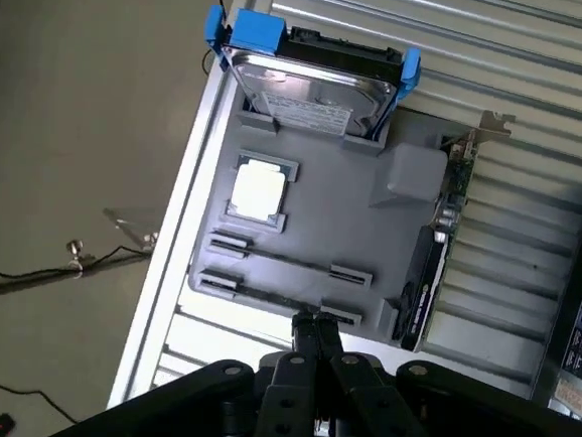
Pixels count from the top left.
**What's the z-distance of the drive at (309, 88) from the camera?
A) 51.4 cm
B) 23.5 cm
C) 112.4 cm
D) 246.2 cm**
B)

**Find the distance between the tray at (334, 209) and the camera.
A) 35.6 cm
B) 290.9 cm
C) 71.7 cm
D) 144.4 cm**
A)

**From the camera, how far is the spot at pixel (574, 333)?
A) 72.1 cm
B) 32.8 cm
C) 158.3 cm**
B)

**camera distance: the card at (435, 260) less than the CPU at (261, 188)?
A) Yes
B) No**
A)

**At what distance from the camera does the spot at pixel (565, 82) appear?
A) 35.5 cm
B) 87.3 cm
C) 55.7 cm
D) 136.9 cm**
A)

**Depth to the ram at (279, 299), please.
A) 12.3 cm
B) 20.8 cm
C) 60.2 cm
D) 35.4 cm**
D)

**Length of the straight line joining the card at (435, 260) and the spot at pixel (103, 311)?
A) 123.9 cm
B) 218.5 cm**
A)

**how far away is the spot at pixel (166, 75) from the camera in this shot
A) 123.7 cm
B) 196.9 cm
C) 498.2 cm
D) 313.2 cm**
A)

